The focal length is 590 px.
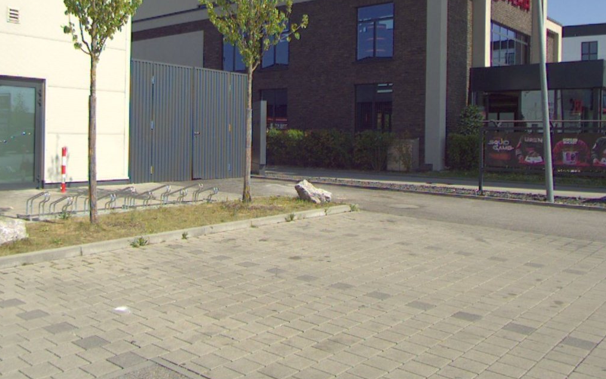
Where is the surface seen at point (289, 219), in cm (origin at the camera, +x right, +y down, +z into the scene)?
(-23, 44, 924)

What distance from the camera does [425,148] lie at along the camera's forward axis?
21.5 m

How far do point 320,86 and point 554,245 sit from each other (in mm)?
16328

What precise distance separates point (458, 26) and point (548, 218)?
1429 centimetres

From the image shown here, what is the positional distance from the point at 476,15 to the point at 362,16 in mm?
4533

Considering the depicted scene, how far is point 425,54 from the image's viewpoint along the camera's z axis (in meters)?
21.2

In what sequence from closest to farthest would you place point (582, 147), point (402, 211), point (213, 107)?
point (402, 211) → point (582, 147) → point (213, 107)

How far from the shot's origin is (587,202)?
12.6 meters

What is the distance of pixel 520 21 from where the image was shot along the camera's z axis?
29.0 m

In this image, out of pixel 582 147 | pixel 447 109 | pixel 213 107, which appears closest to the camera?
pixel 582 147

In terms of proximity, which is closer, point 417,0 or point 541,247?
point 541,247

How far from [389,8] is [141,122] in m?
11.3

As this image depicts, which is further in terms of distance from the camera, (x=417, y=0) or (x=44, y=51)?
(x=417, y=0)

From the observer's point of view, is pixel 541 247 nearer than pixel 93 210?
Yes

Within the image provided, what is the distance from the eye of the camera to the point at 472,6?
77.6 ft

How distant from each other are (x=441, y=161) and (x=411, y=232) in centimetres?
1397

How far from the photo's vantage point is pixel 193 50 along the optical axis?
2779 cm

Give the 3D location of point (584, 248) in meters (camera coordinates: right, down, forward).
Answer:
(3.46, 0.67, 8.09)

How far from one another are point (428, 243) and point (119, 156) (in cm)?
869

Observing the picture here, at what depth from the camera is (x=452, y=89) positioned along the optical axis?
23030 mm

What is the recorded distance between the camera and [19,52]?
11.6 meters

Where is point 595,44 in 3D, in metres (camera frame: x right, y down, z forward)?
(35.45, -17.39, 77.37)

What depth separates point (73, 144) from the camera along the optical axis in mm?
12855
